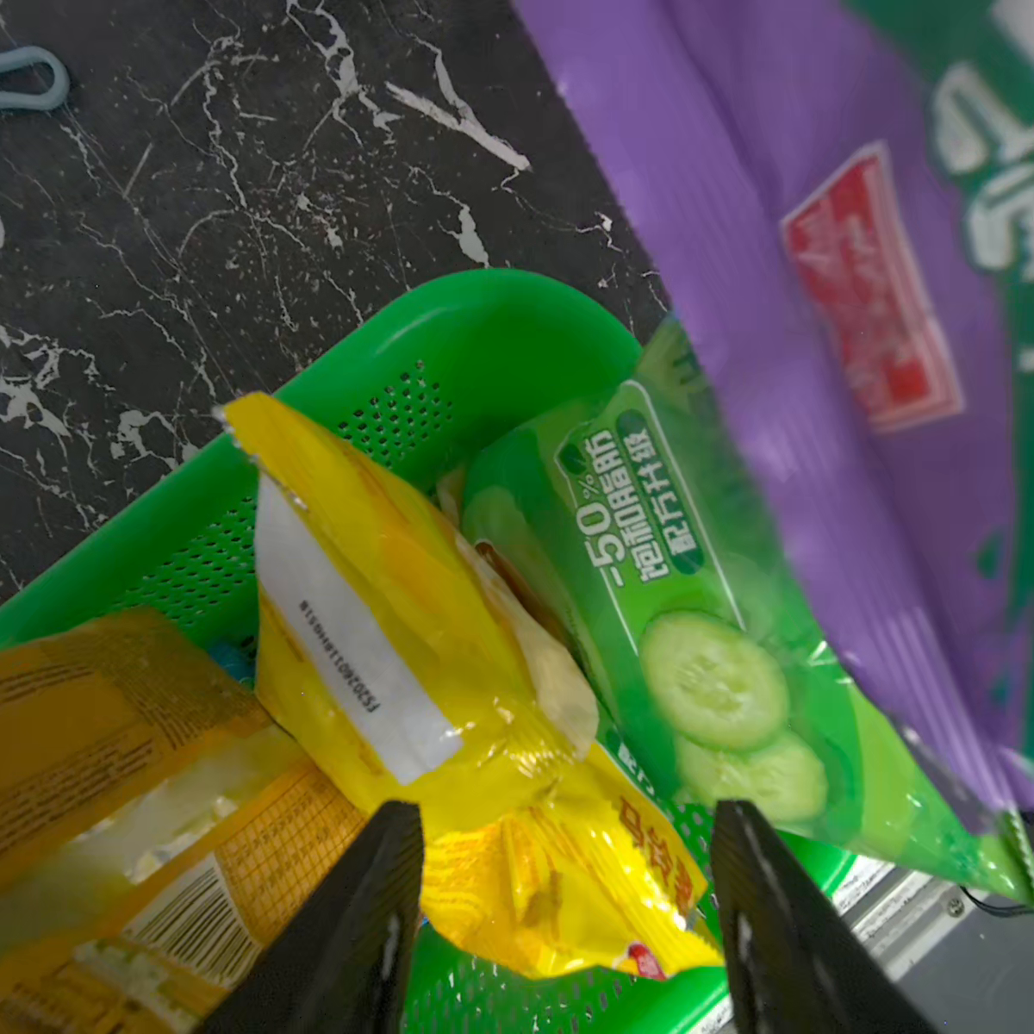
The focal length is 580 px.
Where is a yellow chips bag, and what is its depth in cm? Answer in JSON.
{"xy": [439, 705], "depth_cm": 11.4}
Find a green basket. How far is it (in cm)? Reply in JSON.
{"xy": [484, 346], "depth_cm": 22.2}
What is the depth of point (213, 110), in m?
0.286
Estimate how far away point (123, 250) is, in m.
0.284
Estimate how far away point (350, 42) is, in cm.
29.1
